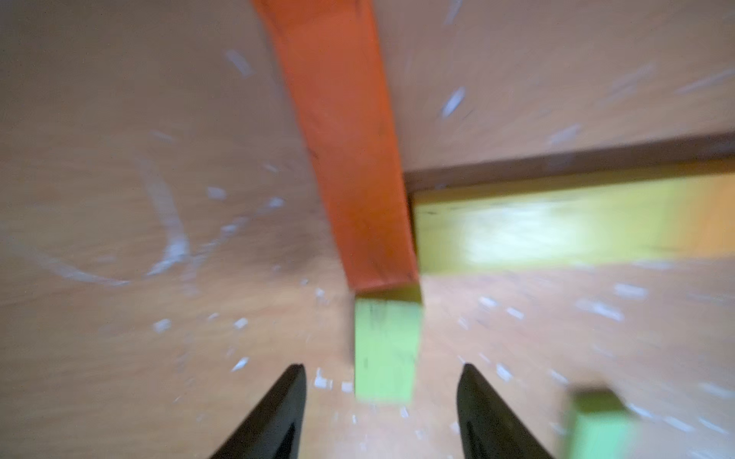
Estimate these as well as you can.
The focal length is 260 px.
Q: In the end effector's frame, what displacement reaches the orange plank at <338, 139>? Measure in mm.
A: 12 mm left, 76 mm up, 25 mm forward
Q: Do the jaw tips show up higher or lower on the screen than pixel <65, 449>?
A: higher
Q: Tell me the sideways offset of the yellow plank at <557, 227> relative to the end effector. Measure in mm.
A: 67 mm right
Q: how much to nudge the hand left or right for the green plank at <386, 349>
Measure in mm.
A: 4 mm right
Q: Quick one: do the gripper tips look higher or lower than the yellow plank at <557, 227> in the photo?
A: lower
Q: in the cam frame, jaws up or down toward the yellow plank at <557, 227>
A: up
